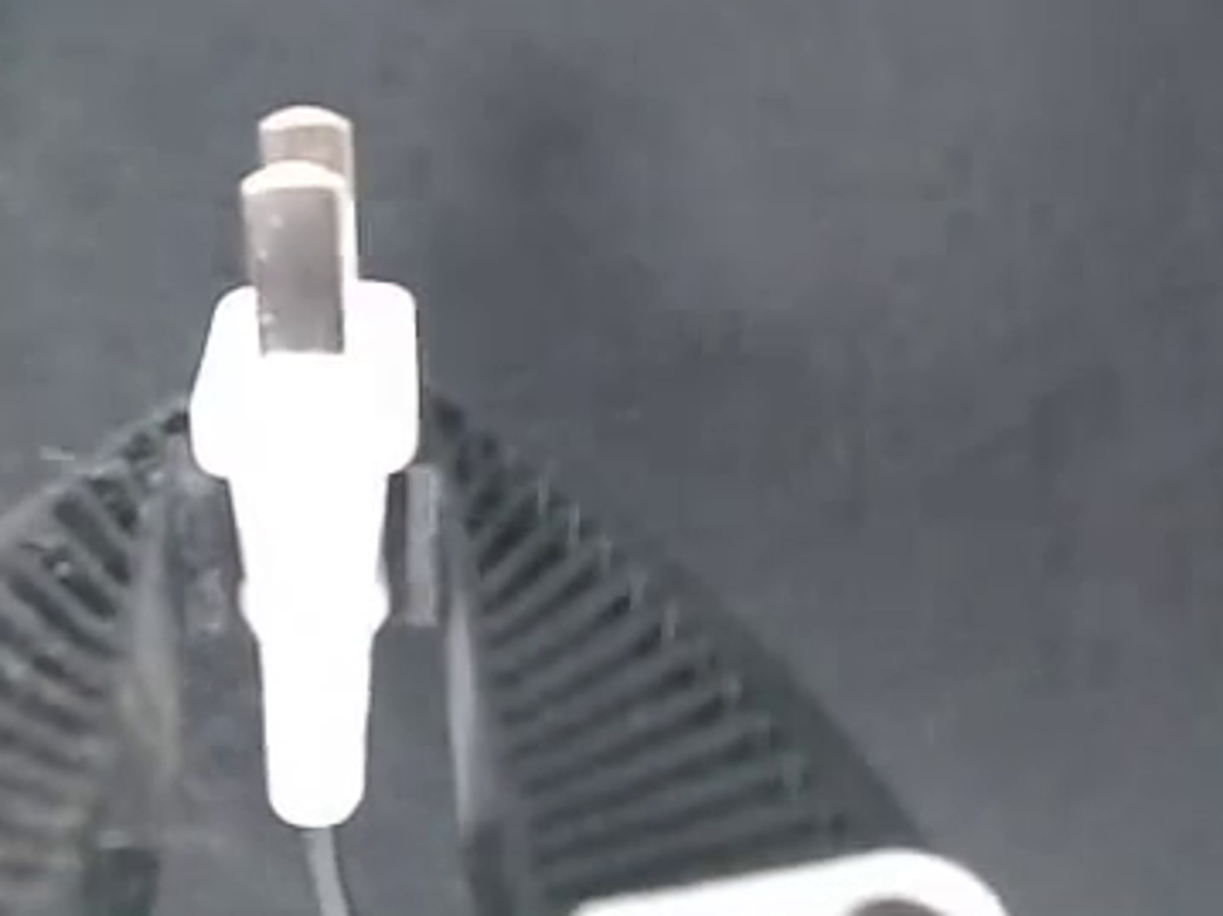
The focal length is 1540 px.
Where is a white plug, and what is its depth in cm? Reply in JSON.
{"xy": [304, 410], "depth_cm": 11.4}
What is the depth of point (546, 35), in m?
0.139
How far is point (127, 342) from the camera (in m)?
0.144
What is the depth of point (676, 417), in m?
0.150
